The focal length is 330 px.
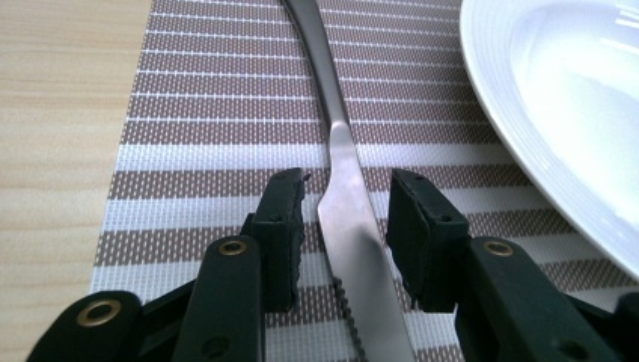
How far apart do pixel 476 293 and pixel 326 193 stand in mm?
58

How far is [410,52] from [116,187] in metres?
0.15

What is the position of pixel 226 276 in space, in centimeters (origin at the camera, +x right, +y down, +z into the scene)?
(-1.7, 1.8, 6.1)

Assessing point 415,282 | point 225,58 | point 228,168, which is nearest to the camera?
point 415,282

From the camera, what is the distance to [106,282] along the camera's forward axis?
0.327 ft

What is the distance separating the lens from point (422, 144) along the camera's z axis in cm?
14.6

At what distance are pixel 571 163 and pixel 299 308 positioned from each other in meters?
0.14

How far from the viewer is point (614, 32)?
18.4 cm

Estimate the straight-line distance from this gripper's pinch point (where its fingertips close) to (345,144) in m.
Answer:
0.03

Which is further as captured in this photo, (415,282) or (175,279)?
(175,279)

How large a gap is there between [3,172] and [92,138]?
28 millimetres

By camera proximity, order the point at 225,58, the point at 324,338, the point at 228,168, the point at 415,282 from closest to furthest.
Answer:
the point at 415,282, the point at 324,338, the point at 228,168, the point at 225,58

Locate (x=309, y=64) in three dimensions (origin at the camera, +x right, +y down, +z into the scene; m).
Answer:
(-0.005, -0.056, 0.157)

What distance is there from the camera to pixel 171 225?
0.365ft

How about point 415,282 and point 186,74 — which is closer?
point 415,282

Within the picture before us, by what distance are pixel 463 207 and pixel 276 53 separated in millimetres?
110

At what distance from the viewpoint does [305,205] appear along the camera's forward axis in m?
0.11

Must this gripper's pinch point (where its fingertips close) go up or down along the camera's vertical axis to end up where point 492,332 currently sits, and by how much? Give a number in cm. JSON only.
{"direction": "down", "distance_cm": 2.0}

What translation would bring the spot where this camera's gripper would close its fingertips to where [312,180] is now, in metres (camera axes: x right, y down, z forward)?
(-0.012, -0.008, 0.015)

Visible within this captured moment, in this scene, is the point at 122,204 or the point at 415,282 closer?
the point at 415,282

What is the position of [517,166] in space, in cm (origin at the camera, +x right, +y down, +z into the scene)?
(9.1, -0.7, 14.9)

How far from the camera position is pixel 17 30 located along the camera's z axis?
0.14 meters

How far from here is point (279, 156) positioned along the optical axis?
13.1cm

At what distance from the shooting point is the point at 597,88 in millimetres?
177

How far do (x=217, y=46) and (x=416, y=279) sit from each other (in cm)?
13.6

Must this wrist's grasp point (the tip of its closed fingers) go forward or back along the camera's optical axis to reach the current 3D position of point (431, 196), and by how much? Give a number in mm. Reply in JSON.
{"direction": "back", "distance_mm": 32}

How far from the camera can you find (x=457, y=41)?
0.19 m
